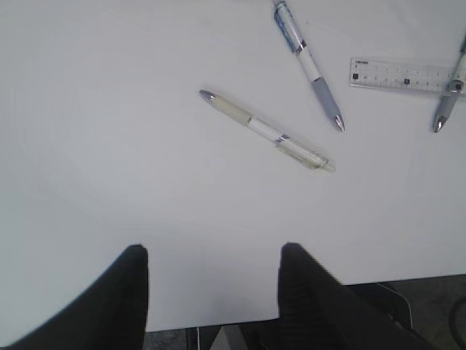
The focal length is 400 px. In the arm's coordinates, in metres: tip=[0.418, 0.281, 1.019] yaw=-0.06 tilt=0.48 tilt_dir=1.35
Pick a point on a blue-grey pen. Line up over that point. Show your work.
Blue-grey pen: at (284, 19)
Spot straight below the gripper: (187, 229)
Error right in the picture ≈ 0.091 m
Error up in the picture ≈ 0.199 m
Picture right, in the arm's axes = (cos(yaw), sin(yaw)) = (cos(-0.06), sin(-0.06)) = (0.998, -0.060)
Picture up, in the arm's axes = (-sin(yaw), cos(yaw)) = (0.060, 0.998)
Move = error right × picture right + error up × picture up = 0.091 × (0.998, -0.060) + 0.199 × (0.060, 0.998) = (0.103, 0.193) m
New position = tip + move = (0.418, 0.281) + (0.103, 0.193) = (0.521, 0.474) m
Length of the move = √(0.103² + 0.193²) = 0.219 m
Lined up already (within 0.02 m)? 0.219 ≥ 0.02, so no
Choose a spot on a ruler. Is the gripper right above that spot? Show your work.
Ruler: at (369, 72)
Spot straight below the gripper: (187, 229)
Error right in the picture ≈ 0.178 m
Error up in the picture ≈ 0.153 m
Picture right, in the arm's axes = (cos(yaw), sin(yaw)) = (cos(-0.06), sin(-0.06)) = (0.998, -0.060)
Picture up, in the arm's axes = (-sin(yaw), cos(yaw)) = (0.060, 0.998)
Move = error right × picture right + error up × picture up = 0.178 × (0.998, -0.060) + 0.153 × (0.060, 0.998) = (0.187, 0.142) m
New position = tip + move = (0.418, 0.281) + (0.187, 0.142) = (0.605, 0.423) m
Length of the move = √(0.187² + 0.142²) = 0.235 m
Lined up (within 0.02 m)? 0.235 ≥ 0.02, so no
